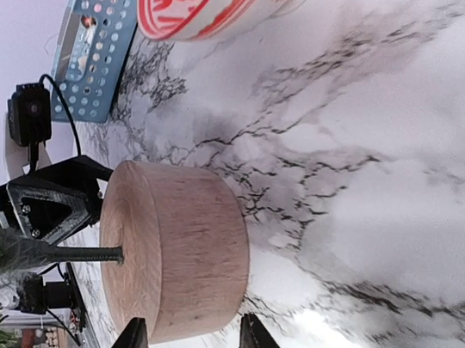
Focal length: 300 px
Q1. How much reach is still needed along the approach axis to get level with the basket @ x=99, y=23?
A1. 11.7 in.

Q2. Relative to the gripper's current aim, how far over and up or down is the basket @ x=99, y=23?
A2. Left 4.3 in, up 4.7 in.

